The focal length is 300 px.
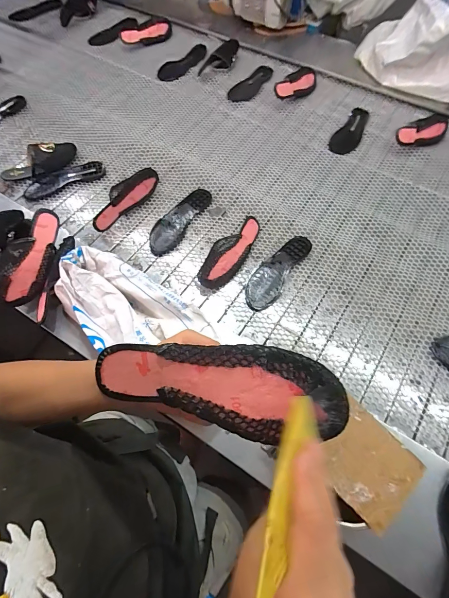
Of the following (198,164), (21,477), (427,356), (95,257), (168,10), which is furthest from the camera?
(168,10)

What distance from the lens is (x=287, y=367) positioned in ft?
0.86

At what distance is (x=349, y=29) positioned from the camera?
121.4cm

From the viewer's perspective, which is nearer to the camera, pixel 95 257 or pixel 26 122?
pixel 95 257

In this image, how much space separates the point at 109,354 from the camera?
1.039 ft

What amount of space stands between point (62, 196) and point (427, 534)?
1.23m

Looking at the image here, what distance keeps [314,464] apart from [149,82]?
4.354 ft

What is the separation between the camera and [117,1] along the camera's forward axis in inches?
49.69

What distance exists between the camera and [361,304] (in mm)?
783

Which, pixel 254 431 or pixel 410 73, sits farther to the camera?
pixel 410 73

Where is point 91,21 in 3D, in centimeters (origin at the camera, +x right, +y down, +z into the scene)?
(-52.6, -109.7, 116.7)

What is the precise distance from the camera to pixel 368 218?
35.22 inches

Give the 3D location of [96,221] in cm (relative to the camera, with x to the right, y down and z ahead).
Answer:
(-35.9, -21.7, 82.6)

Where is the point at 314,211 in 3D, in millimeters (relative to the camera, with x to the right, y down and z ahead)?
(277, -269, 906)

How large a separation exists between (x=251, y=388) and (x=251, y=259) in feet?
1.95

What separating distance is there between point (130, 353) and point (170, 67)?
1244mm

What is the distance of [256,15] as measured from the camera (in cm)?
112.2

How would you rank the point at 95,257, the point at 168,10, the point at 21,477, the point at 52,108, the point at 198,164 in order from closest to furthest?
1. the point at 21,477
2. the point at 95,257
3. the point at 198,164
4. the point at 52,108
5. the point at 168,10

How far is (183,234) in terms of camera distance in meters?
0.86

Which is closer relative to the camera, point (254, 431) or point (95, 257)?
point (254, 431)

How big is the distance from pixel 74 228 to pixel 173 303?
455 mm

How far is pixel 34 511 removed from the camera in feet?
0.79

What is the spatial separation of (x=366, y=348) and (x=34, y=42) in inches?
65.58
